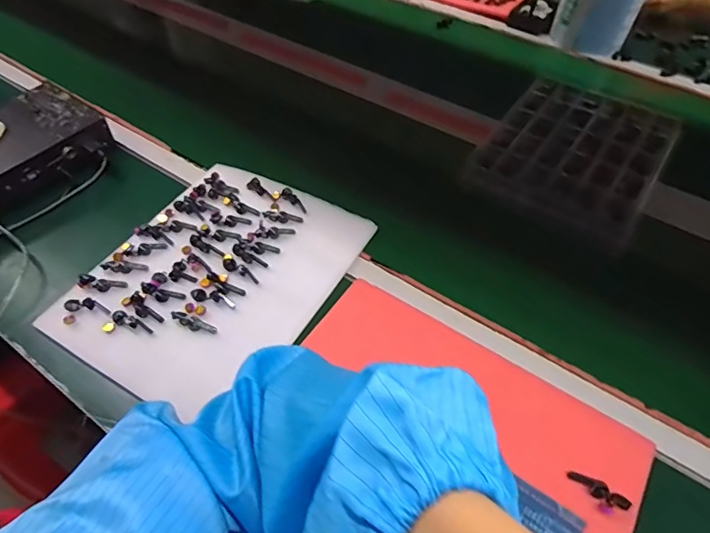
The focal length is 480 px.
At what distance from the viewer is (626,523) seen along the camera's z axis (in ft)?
1.401

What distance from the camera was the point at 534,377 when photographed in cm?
52.5

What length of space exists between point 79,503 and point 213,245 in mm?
415

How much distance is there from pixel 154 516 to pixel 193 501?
0.018 metres

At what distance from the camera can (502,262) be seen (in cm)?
69.3

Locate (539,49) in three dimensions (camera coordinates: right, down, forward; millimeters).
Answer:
(382, -450, 996)

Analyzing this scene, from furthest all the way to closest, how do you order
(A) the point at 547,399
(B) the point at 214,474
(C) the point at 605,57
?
(C) the point at 605,57
(A) the point at 547,399
(B) the point at 214,474

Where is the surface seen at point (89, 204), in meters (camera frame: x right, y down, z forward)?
(-0.376, -0.087, 0.664)

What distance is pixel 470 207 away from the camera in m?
0.698

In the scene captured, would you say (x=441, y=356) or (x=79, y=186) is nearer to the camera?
(x=441, y=356)

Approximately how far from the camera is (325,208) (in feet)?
2.128

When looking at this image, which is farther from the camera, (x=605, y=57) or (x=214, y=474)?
(x=605, y=57)

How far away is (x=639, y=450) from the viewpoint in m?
0.462

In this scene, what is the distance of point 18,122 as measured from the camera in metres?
0.677

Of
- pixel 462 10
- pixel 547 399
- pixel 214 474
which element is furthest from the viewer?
pixel 462 10

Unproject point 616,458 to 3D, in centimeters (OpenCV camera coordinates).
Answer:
(24.7, 18.1, 45.6)

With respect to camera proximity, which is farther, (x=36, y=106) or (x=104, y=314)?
(x=36, y=106)

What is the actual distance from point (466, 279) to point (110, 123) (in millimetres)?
584

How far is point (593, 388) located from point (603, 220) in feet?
0.759

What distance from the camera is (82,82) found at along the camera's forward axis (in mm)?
943

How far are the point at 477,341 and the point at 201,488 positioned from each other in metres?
0.394

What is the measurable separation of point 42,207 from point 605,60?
1029mm

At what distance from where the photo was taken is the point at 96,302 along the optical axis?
1.791 feet
